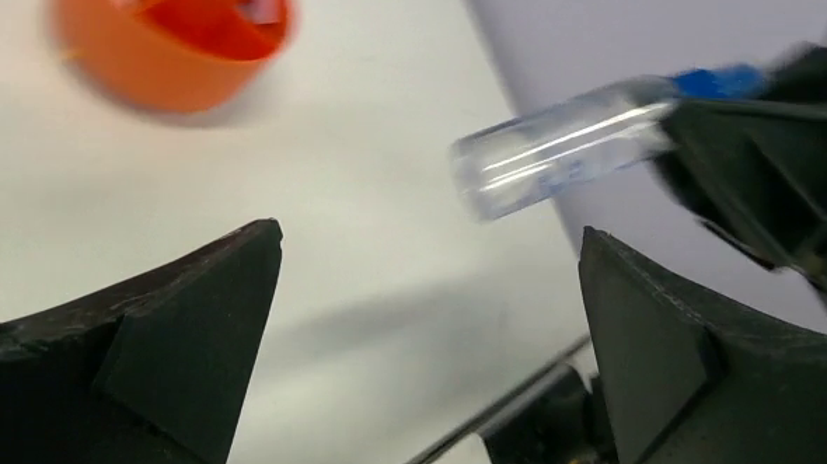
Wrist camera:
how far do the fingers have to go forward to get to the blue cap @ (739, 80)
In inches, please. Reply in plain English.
The forward distance from the fingertips along the tool axis to the blue cap @ (739, 80) is 3.9 inches.
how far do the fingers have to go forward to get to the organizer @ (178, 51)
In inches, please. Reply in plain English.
The forward distance from the fingertips along the tool axis to the organizer @ (178, 51) is 7.6 inches.
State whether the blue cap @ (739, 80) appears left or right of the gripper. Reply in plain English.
To reach the blue cap @ (739, 80), the hand has to go right.
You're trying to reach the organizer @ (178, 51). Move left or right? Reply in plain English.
In this image, the organizer @ (178, 51) sits on the gripper's left.
